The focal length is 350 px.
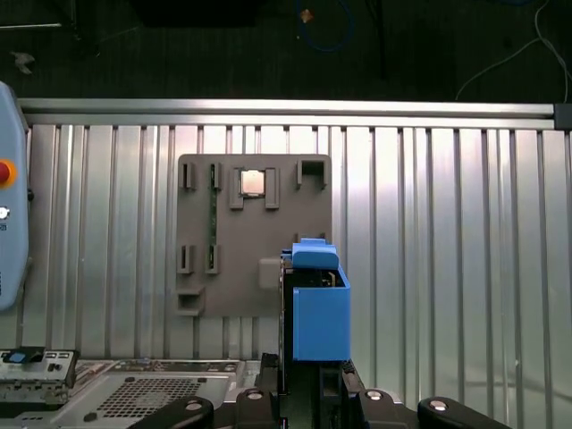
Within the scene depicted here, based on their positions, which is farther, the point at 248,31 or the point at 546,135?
the point at 248,31

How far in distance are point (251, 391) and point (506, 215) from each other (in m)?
0.493

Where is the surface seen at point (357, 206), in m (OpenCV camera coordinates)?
(0.098, -0.017, 0.484)

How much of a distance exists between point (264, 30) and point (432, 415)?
4.730 feet

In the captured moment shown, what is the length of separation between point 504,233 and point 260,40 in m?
1.149

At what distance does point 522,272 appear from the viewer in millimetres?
482

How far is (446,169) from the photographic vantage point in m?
0.489

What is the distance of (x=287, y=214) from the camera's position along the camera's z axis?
47.4 cm

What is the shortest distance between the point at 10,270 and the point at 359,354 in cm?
45.9

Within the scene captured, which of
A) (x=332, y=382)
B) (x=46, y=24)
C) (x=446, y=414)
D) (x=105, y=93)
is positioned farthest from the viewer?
(x=105, y=93)

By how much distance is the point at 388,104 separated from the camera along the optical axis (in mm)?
493

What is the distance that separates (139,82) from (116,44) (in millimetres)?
173

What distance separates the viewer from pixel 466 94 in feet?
4.355

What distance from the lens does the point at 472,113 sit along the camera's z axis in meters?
0.494

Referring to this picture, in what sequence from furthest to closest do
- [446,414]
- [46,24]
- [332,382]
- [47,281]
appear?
[46,24]
[47,281]
[332,382]
[446,414]

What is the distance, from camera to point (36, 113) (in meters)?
0.484

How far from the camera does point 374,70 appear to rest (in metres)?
1.319

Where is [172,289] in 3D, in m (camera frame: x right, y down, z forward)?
(-0.152, 0.095, 0.473)

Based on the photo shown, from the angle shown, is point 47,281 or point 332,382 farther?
point 47,281

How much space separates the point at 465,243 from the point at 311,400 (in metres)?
0.430

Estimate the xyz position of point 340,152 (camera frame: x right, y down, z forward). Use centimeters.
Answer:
(7.5, -9.1, 48.8)

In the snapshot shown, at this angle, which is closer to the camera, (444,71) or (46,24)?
(46,24)

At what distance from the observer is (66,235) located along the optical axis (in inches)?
18.68
